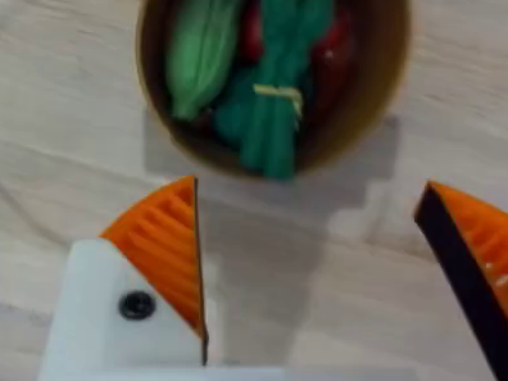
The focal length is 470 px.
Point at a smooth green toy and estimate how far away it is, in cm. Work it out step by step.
Location: (205, 32)
Edge pixels: (169, 38), (233, 51)
Size in the image = sqrt((233 - 169)^2 + (51 - 38)^2) = 65 px
True size: about 4.0 cm
Distance from the camera = focal length * true size / size in the image = 470 * 4.0 / 65 = 28.9 cm
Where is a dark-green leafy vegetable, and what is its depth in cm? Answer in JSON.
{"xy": [276, 98], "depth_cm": 28.1}
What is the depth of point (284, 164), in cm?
27.4
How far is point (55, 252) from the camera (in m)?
0.383
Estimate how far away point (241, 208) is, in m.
0.369
